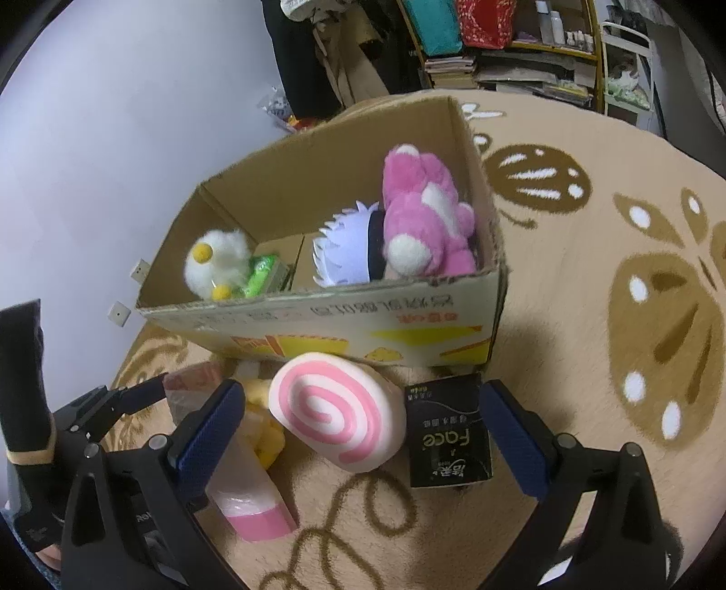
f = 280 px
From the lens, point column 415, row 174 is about 14.8 cm away.
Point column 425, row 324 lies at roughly 11.7 cm from the camera.
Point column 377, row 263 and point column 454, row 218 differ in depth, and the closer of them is point column 454, row 218.
